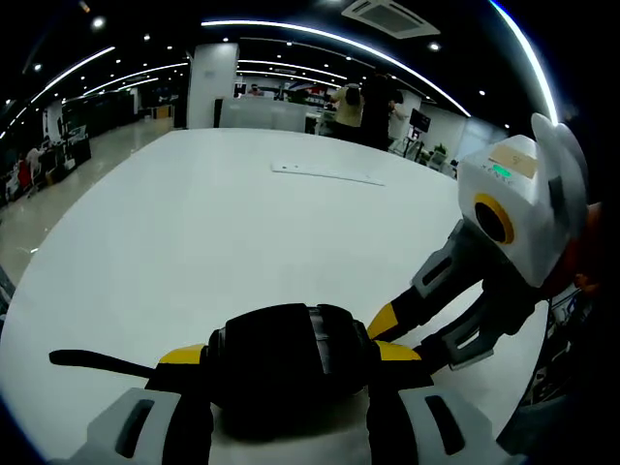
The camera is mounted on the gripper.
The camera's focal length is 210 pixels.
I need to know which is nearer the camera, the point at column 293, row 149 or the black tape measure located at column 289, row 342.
Checking the point at column 293, row 149 against the black tape measure located at column 289, row 342, the one with less depth is the black tape measure located at column 289, row 342.
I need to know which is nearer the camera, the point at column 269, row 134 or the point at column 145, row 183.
Checking the point at column 269, row 134 against the point at column 145, row 183, the one with less depth is the point at column 145, row 183.
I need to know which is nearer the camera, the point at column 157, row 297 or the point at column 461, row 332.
Checking the point at column 157, row 297 against the point at column 461, row 332, the one with less depth is the point at column 461, row 332.
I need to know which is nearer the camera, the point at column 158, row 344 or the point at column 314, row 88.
Checking the point at column 158, row 344 against the point at column 314, row 88, the one with less depth is the point at column 158, row 344.
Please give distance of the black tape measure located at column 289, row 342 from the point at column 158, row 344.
The vector from the black tape measure located at column 289, row 342 to the point at column 158, row 344 has a length of 0.128 m.
